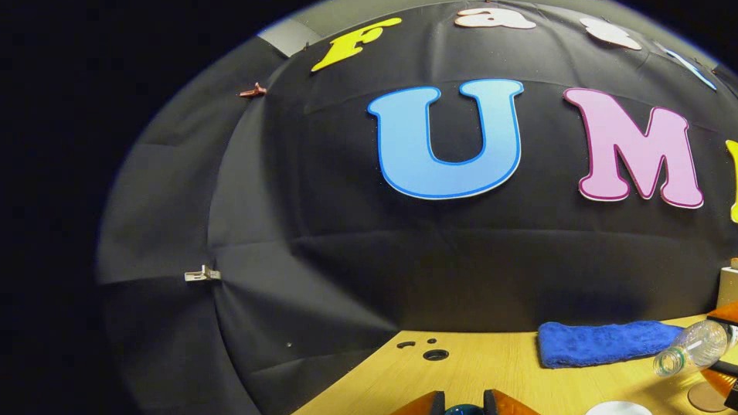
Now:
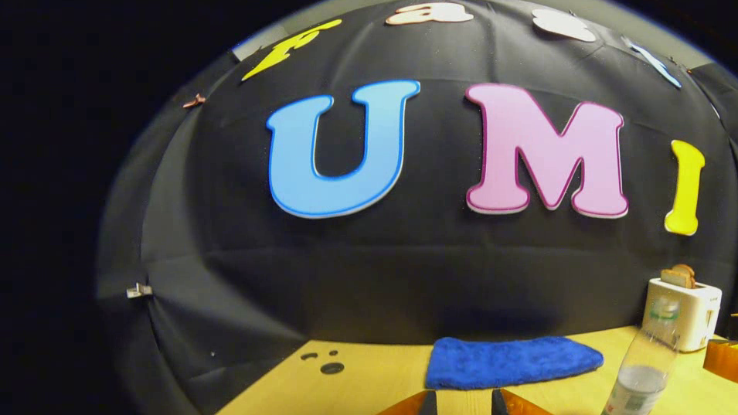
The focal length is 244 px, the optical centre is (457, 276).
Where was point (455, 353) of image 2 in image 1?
[563, 335]
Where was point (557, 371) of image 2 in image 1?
[659, 346]
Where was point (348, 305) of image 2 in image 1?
[457, 289]
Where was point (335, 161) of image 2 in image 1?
[452, 148]
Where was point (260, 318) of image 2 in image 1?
[349, 305]
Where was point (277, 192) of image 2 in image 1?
[390, 175]
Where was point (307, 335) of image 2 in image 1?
[399, 325]
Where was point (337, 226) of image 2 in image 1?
[453, 210]
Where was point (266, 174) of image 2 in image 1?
[376, 157]
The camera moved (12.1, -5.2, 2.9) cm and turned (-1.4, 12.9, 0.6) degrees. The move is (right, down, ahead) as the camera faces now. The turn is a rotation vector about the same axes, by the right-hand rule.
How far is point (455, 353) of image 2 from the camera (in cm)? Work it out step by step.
Same point in image 1: (563, 335)
Lens distortion: too large to triangulate
Depth ≈ 49.1 cm
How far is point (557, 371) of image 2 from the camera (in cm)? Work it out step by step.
Same point in image 1: (659, 346)
Lens distortion: too large to triangulate
Depth ≈ 38.9 cm
